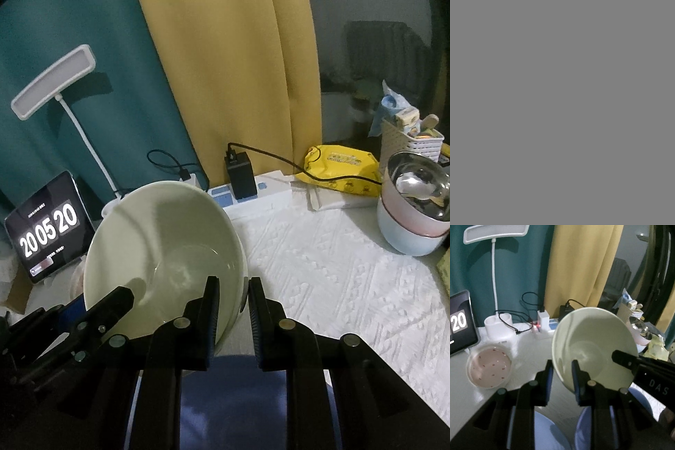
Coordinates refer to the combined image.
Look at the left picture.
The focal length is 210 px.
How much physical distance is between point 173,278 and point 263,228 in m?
0.190

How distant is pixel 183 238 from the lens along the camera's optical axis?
16.7 cm

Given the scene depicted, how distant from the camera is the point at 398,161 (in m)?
0.192

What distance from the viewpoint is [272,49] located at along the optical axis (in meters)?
0.203

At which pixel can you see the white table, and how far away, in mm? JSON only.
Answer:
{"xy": [339, 277], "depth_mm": 233}

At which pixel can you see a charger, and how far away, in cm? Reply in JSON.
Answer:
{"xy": [240, 177], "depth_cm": 31.4}

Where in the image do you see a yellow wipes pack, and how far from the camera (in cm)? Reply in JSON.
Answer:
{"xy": [339, 170], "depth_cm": 28.0}

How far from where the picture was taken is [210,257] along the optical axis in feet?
0.530

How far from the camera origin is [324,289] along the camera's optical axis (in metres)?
0.230

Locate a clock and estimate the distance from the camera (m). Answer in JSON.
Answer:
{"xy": [49, 228], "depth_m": 0.340}

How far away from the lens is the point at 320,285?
9.24 inches

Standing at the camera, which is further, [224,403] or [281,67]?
[281,67]

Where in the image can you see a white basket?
(409, 142)

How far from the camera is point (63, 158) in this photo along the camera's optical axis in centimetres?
33.1

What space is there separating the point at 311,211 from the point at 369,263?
0.126 m

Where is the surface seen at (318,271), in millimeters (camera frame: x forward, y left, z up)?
(249, -119, -59)

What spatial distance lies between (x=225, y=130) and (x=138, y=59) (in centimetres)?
19.1

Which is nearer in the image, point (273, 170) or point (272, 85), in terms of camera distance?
point (272, 85)

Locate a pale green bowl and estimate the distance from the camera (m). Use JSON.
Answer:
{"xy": [166, 242], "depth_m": 0.169}

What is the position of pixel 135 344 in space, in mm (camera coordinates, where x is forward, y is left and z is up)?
(66, 34, -45)

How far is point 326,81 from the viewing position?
43.1cm

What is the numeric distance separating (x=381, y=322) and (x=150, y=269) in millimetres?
251

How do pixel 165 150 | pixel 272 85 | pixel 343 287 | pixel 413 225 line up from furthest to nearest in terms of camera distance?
pixel 165 150
pixel 272 85
pixel 343 287
pixel 413 225
